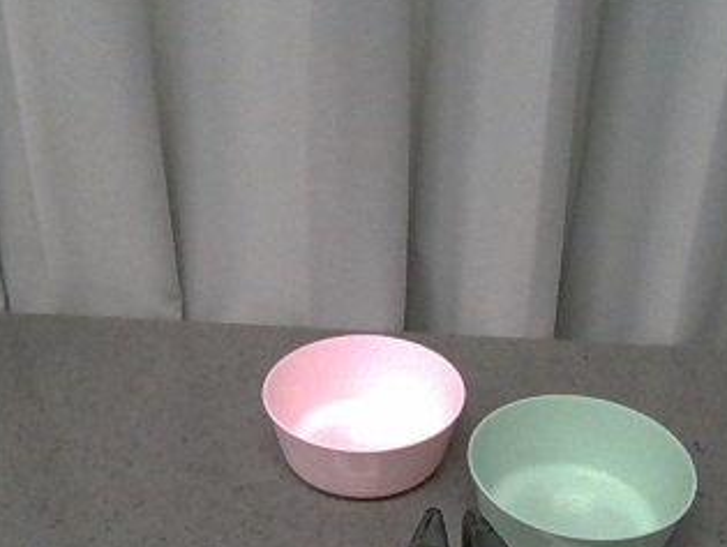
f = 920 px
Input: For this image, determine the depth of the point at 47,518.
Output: Relative to the camera, the point at 47,518 sits at a depth of 20.1 inches.
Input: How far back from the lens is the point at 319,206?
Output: The distance between the lens and the point at 319,206 is 25.5 inches.
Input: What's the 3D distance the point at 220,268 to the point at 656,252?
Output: The actual distance between the point at 220,268 and the point at 656,252 is close to 12.7 inches.
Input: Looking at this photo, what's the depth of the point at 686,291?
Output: The depth of the point at 686,291 is 26.5 inches.
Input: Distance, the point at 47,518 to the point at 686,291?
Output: The distance of the point at 47,518 from the point at 686,291 is about 18.2 inches.
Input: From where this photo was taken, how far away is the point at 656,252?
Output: Seen from the camera, the point at 656,252 lies at a depth of 26.5 inches.
